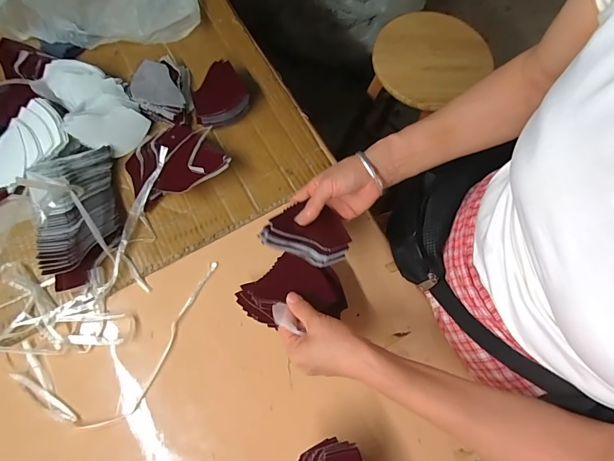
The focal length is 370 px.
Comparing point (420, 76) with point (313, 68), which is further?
point (313, 68)

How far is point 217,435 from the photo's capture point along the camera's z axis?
0.45 metres

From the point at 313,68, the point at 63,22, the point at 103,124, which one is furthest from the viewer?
the point at 313,68

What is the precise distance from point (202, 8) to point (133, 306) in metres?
0.53

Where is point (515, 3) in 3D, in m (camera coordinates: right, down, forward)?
(0.985, -1.074, 1.751)

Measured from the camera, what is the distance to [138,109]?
568mm

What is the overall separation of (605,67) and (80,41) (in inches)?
28.31

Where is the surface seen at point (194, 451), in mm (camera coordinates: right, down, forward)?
(-135, 266, 444)

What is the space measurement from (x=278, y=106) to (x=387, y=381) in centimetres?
43.8

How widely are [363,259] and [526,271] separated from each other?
226 millimetres

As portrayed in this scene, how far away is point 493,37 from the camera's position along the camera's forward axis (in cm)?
178.8

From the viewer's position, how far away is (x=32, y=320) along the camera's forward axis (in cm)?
47.8

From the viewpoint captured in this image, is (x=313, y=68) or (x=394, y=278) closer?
(x=394, y=278)

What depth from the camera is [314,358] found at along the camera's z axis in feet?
1.24

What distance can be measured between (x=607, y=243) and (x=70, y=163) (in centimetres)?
59.5

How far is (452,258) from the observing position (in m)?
0.42

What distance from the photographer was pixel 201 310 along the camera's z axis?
1.633ft

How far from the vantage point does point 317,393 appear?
1.546 feet

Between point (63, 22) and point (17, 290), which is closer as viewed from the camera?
point (17, 290)

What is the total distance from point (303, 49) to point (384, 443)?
148.2 centimetres

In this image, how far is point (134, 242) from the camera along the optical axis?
0.52 meters

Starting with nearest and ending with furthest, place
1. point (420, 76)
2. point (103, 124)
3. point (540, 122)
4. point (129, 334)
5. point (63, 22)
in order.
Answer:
point (540, 122) → point (129, 334) → point (103, 124) → point (63, 22) → point (420, 76)

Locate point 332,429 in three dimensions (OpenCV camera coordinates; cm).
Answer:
(3.2, 24.5, 45.5)
